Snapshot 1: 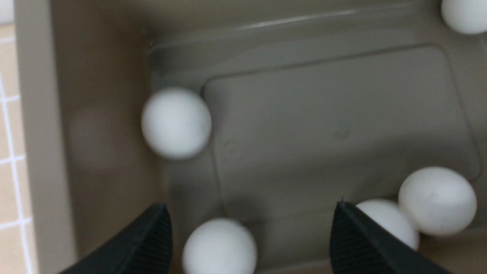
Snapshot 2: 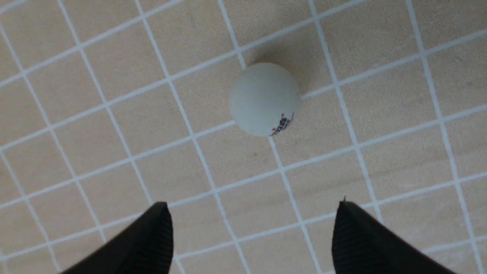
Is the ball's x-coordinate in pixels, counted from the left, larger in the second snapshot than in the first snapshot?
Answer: No
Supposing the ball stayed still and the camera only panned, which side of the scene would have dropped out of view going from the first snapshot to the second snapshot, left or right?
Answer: Left
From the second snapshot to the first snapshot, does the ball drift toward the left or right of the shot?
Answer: Right
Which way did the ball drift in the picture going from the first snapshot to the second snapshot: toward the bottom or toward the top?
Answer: Toward the top
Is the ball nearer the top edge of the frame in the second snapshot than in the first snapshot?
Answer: Yes
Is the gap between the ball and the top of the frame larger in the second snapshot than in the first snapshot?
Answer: No
